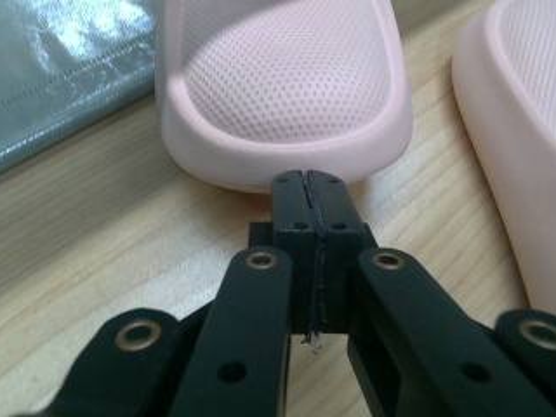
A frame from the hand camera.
What's the camera-distance offset of the spot at pixel (482, 244) beyond the spot at pixel (277, 291), in cm? Roughly is fine. Number only.
Answer:
8
What's the camera-distance offset of the spot at pixel (310, 364) beyond the spot at pixel (536, 317), in cm? Roughly is fine. Number only.
Answer:
6
What's the camera-distance offset of the spot at pixel (46, 91) beyond the spot at pixel (211, 284), in cm? Roughly is fine. Number only.
Answer:
3
How far off is the spot at pixel (134, 115) from whoever took this picture, in cm? Roughly is fine. Number only.
Answer:
16
What's the length of the vector from the spot at pixel (482, 244) to the spot at pixel (134, 115), in cm? Roughly is fine. Number only.
Answer:
15
